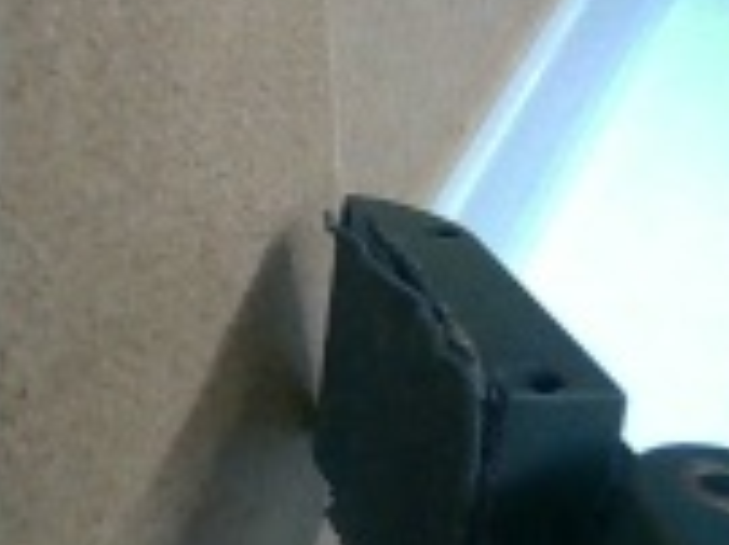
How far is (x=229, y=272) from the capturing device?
3.71 inches

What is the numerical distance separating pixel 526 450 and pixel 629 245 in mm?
154

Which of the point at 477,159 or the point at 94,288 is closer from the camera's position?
the point at 94,288

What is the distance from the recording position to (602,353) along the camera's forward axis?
0.214 metres

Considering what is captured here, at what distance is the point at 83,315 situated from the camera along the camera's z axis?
8.1 cm

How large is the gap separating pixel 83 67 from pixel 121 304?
18mm

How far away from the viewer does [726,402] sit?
220mm

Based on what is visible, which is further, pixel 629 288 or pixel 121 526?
pixel 629 288

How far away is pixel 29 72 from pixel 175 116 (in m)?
0.014

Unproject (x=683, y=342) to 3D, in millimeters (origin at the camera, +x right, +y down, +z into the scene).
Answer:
(52, 12, 221)

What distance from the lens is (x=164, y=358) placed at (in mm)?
88

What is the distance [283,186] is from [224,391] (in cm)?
1.9

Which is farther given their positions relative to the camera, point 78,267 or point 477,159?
point 477,159

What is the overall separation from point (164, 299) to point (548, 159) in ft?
0.485

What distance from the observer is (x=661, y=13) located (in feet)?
0.830

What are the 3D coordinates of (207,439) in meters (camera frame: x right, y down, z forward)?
(-0.012, 0.013, 0.090)

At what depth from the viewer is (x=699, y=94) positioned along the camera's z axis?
247 millimetres

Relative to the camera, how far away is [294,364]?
0.327ft

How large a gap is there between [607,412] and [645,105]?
17.3cm

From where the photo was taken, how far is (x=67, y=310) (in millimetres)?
80

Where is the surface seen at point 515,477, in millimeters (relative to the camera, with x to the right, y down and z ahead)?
(9, 13, 78)
